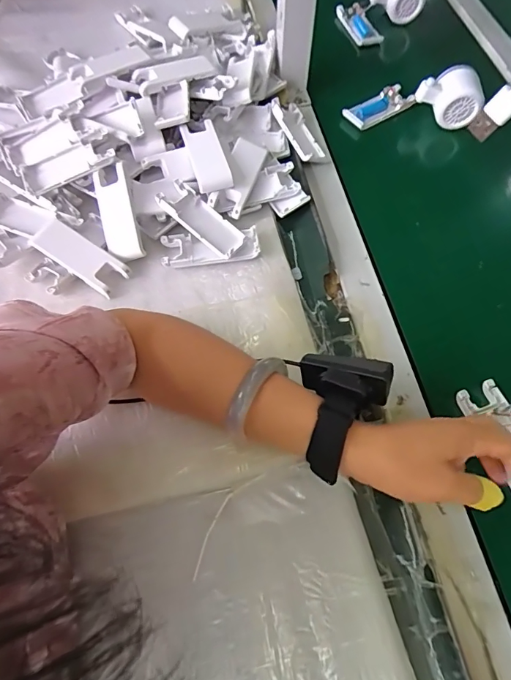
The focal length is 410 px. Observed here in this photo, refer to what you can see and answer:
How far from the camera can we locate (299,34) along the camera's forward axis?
1.717 ft

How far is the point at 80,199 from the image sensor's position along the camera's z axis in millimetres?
477

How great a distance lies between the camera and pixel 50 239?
42.8 centimetres

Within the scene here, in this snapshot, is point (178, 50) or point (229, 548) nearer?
point (229, 548)

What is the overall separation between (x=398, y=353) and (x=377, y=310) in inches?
2.05

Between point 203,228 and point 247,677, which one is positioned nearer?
point 247,677

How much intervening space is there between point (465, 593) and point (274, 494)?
16.1 centimetres

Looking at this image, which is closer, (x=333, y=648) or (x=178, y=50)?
(x=333, y=648)

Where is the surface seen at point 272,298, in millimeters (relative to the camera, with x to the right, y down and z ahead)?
(18, -42, 425)

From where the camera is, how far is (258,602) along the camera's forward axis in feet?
1.04

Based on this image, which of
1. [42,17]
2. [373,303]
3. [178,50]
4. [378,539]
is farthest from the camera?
[42,17]

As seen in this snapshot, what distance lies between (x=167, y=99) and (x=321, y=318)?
329mm

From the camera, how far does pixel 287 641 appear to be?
30.4cm

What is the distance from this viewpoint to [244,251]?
1.462 feet

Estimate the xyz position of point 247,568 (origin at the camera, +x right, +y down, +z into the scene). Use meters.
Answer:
(-0.007, 0.181, 0.326)

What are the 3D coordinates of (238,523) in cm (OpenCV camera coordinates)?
(-1.4, 15.1, 33.9)

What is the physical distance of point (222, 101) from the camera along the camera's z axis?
1.673 ft

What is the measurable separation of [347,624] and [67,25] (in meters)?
0.84

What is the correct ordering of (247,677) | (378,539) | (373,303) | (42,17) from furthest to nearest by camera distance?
(42,17) > (373,303) > (378,539) > (247,677)

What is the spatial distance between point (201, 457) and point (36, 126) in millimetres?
431

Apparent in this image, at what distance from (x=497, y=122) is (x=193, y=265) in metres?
0.30

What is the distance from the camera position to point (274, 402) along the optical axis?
31.6 cm

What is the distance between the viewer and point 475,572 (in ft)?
1.07
